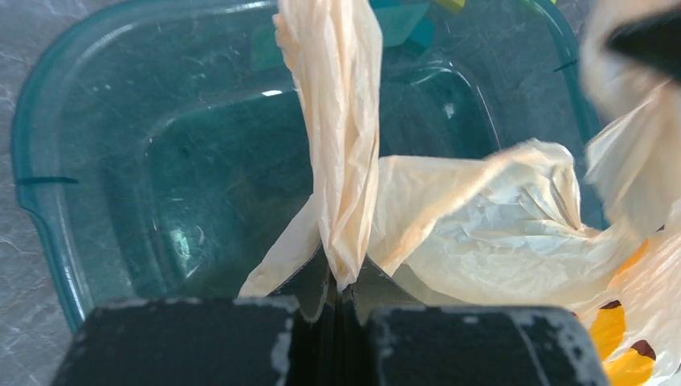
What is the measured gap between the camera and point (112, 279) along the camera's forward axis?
222mm

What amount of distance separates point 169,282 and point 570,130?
1.378 ft

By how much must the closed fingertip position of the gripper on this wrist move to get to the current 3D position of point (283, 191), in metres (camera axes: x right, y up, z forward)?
(-0.046, 0.020, 0.116)

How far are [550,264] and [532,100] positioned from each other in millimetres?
271

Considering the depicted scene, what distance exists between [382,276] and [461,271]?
7.9 centimetres

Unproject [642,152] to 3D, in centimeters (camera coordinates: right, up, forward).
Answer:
(13.8, 2.0, 16.0)

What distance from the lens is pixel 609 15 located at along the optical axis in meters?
0.16

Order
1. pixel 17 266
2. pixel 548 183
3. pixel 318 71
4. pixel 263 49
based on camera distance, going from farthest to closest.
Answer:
pixel 263 49, pixel 17 266, pixel 548 183, pixel 318 71

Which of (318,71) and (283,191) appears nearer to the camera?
(318,71)

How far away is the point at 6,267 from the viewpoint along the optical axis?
0.20m

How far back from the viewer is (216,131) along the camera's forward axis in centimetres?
25.1

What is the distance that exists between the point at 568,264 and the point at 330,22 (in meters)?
0.14

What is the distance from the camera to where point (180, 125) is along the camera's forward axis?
0.24m

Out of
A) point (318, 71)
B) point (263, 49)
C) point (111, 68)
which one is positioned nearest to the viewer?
point (318, 71)

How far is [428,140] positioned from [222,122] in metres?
0.18

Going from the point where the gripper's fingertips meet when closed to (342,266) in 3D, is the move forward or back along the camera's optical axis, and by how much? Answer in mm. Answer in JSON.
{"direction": "back", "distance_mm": 49}

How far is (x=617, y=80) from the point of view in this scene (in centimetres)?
16.4

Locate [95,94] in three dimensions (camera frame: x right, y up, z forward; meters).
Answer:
(-0.165, 0.066, 0.226)

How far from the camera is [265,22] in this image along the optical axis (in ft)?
0.89

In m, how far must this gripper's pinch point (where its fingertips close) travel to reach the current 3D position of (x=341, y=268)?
0.05

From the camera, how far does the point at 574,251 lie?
15.3cm

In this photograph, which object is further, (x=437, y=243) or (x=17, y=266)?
(x=17, y=266)

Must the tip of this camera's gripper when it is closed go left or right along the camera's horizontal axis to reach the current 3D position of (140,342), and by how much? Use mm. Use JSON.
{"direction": "left", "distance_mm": 16}

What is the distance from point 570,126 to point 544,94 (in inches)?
1.99

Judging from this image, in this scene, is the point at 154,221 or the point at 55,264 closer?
the point at 55,264

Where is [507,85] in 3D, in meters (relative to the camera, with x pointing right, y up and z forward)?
(0.165, 0.112, 0.355)

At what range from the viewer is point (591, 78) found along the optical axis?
17.2 cm
